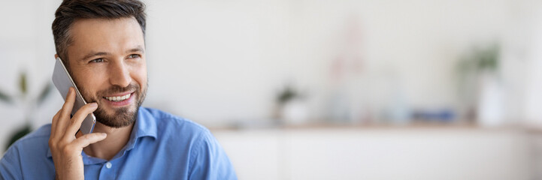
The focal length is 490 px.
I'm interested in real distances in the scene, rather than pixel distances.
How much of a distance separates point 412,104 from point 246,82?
1147mm

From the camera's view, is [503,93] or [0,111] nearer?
[0,111]

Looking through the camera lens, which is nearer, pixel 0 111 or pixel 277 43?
pixel 0 111

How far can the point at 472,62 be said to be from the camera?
10.7 ft

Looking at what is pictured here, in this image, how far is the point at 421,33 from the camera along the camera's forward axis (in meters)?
3.31

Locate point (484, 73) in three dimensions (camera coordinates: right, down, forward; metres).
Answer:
(1.34, -0.10, 3.10)

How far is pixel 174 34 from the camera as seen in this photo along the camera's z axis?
297 centimetres

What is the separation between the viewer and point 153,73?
294 cm

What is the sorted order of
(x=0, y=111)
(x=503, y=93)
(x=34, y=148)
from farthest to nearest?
(x=503, y=93)
(x=0, y=111)
(x=34, y=148)

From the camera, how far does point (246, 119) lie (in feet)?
10.3

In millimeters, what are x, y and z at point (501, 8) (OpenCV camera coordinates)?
(1518, -536, 3250)

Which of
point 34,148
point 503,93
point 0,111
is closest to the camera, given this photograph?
point 34,148

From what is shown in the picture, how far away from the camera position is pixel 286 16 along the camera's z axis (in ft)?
10.5

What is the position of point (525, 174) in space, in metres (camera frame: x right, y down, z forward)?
(1.60, 0.53, 3.11)

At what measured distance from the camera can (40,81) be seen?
8.72ft

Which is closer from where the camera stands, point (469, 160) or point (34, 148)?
point (34, 148)

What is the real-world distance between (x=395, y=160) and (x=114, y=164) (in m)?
2.11

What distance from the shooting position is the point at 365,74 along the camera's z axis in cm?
329

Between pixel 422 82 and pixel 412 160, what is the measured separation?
0.64 m

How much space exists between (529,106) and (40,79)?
9.85 ft

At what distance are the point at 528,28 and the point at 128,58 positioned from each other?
287 centimetres

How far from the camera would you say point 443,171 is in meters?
3.05

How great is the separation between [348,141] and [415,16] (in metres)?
1.01
